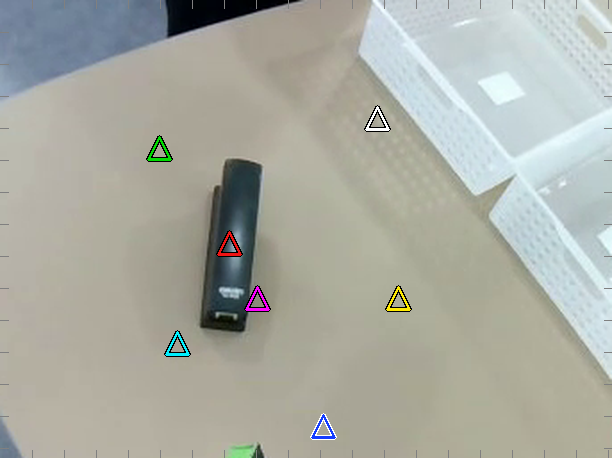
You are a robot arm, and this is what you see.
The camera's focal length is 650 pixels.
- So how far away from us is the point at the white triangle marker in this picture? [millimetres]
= 602
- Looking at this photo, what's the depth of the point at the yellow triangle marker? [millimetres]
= 512
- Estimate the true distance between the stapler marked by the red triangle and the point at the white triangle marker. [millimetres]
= 229
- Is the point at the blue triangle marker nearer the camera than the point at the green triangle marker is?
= yes
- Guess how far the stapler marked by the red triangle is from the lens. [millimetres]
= 443
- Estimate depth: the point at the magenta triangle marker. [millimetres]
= 483
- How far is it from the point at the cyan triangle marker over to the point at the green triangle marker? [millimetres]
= 167
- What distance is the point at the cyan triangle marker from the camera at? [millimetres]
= 449
